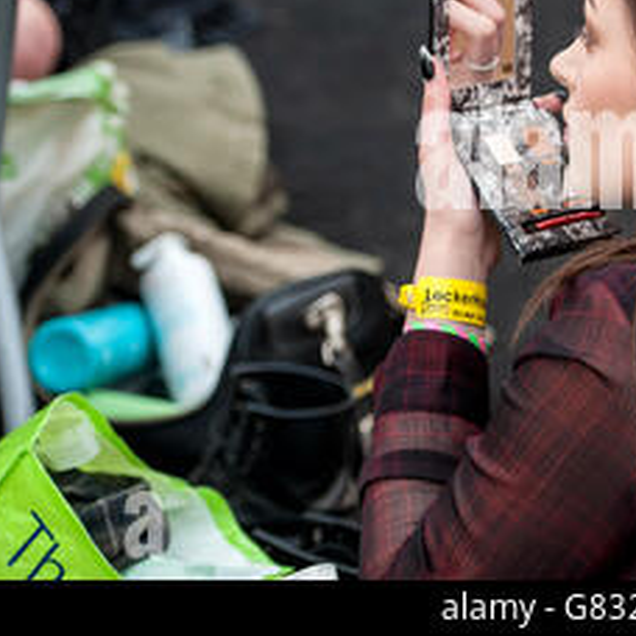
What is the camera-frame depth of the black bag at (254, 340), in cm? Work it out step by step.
Edge pixels: (121, 434), (391, 288)
Physical span across the line of sight ~ 22.3 cm
Apparent span = sqrt((391 - 121)**2 + (434 - 288)**2) = 307 px
Focal length ~ 5810 px
Depth = focal length * physical span / apparent span = 5810 * 22.3 / 307 = 422.0 cm
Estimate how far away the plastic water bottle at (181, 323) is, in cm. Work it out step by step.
Edge pixels: (164, 233), (208, 400)
Physical span across the line of sight ~ 12.7 cm
Apparent span = sqrt((208 - 164)**2 + (400 - 233)**2) = 173 px
Depth = focal length * physical span / apparent span = 5810 * 12.7 / 173 = 426.5 cm
